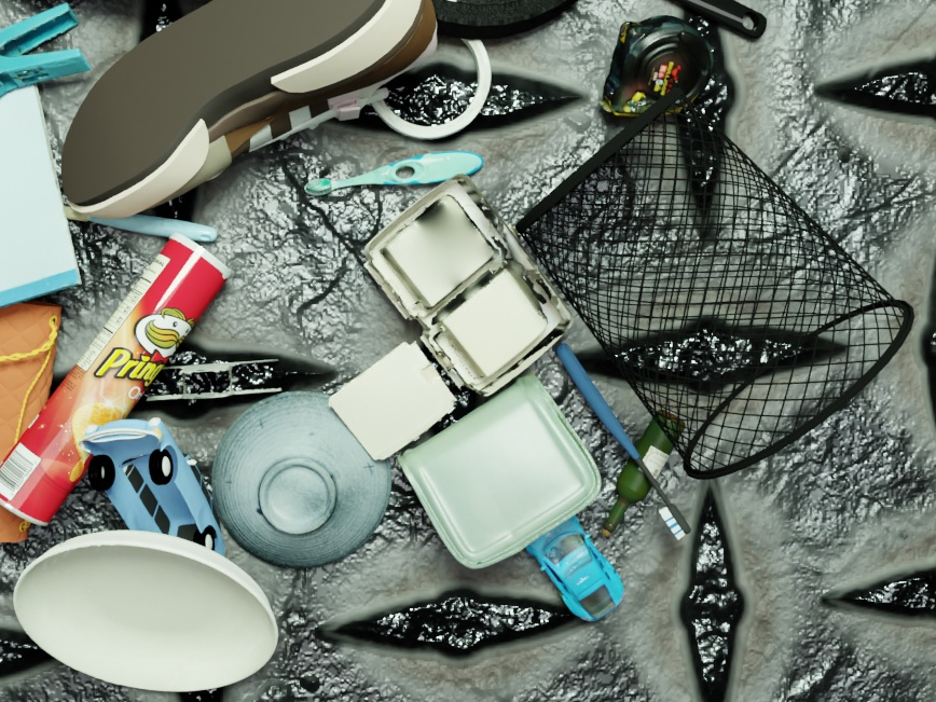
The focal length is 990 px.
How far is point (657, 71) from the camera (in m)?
0.699
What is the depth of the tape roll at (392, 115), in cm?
73.2
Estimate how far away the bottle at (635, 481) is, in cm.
75.6
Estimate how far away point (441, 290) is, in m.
0.700
